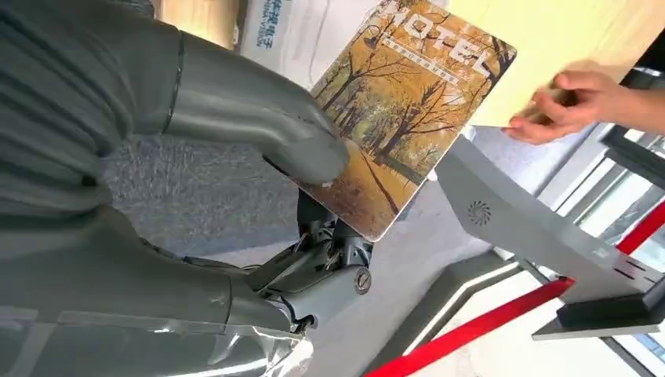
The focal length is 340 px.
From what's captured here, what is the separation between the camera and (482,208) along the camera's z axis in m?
1.029

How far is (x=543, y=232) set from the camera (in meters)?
0.875

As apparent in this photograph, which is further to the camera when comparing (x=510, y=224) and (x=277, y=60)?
(x=510, y=224)

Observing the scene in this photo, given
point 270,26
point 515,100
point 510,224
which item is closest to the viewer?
point 270,26

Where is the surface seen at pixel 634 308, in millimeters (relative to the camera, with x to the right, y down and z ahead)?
(665, 260, 744)

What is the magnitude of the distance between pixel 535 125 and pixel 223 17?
1.346ft

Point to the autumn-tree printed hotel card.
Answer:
(400,110)

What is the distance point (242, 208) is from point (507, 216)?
0.999 meters

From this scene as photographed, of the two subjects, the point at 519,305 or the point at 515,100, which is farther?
the point at 519,305

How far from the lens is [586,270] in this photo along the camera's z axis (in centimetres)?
80.0

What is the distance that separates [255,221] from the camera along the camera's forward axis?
152.3cm

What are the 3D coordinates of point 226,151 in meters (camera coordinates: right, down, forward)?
(-0.383, -0.141, 1.211)

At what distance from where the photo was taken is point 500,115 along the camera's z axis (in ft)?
1.282

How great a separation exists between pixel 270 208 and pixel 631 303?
1229 millimetres

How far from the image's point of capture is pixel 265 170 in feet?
4.459

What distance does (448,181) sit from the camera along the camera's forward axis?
3.688 ft

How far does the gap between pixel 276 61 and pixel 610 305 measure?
38.23 inches

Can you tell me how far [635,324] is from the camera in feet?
2.383
